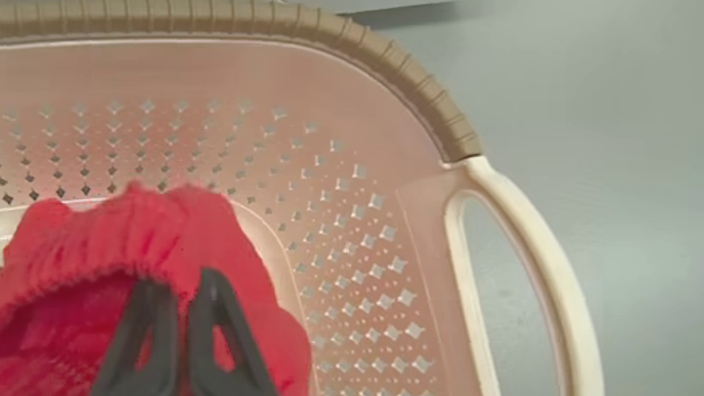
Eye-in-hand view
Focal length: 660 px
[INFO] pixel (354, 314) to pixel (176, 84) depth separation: 0.060 m
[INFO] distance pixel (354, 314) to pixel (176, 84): 0.114 m
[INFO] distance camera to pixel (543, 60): 0.412 m
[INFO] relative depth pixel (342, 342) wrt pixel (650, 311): -0.130 m
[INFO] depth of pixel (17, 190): 0.240 m
